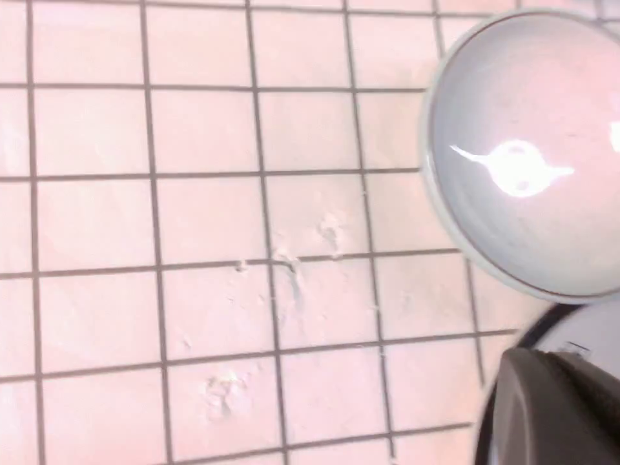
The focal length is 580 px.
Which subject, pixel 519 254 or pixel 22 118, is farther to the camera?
pixel 519 254

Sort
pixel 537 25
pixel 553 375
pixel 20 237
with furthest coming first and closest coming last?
pixel 537 25
pixel 20 237
pixel 553 375

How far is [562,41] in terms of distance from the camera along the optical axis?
276 mm

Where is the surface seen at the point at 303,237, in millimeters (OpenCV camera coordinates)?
(-3, 3, 264)

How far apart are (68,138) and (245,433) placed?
5.74 inches

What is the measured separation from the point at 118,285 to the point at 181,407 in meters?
0.06

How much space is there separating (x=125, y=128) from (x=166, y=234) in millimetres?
50

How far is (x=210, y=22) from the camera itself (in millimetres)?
271

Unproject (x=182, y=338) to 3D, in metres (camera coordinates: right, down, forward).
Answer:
(-0.054, 0.045, 0.248)

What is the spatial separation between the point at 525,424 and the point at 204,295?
183mm

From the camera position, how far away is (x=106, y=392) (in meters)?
0.24

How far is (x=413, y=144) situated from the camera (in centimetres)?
28.2

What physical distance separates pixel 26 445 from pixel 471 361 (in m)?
0.19

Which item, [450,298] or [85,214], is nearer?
[85,214]

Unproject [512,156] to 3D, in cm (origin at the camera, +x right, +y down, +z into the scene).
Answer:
(10.2, -3.8, 29.1)

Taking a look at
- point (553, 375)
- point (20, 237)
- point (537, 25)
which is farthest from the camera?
point (537, 25)

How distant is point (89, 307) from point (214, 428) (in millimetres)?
72

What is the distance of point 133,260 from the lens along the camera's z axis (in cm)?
24.8

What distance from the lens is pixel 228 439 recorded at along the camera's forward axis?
24.6cm

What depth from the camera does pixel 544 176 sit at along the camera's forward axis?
0.962ft

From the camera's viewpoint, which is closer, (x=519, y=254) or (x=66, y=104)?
(x=66, y=104)

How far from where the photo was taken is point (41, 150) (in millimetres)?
248

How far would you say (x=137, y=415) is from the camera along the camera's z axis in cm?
24.0
